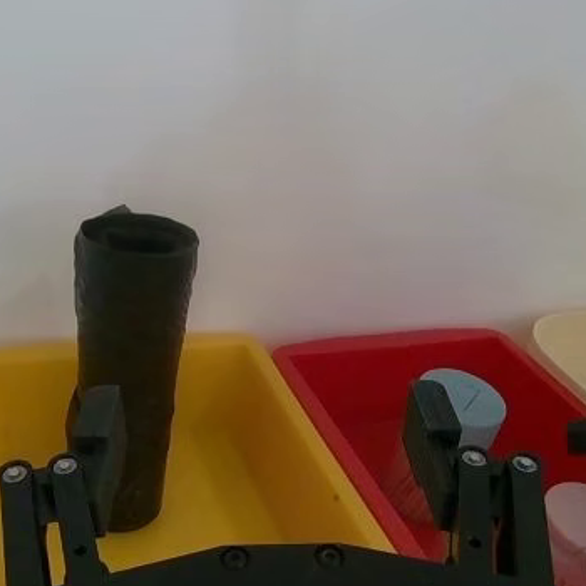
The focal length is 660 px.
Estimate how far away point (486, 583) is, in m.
0.113
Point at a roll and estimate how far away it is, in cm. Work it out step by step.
Pixel: (134, 362)
Endpoints: (77, 365), (175, 373)
Apparent size = √((175 - 77)² + (373 - 365)²) = 98 px
Physical size ≈ 4.7 cm
Depth = focal length · physical size / apparent size = 660 · 4.7 / 98 = 31.7 cm
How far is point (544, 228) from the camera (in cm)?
44.5
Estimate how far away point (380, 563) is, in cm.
11.8
